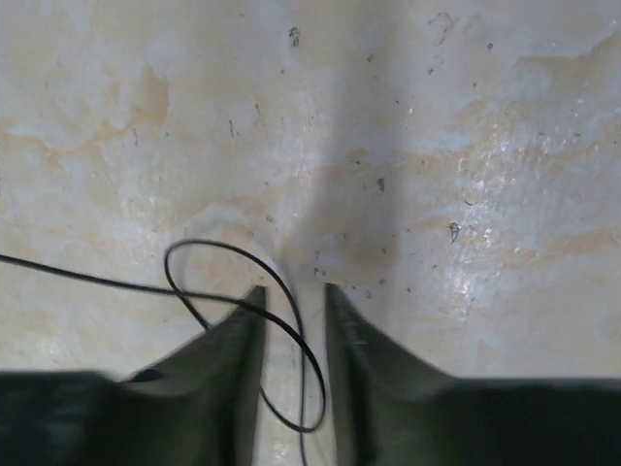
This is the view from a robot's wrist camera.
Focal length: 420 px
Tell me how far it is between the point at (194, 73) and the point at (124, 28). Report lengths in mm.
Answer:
29mm
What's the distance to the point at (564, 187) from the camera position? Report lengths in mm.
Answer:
135mm
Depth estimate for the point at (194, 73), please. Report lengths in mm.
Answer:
147mm
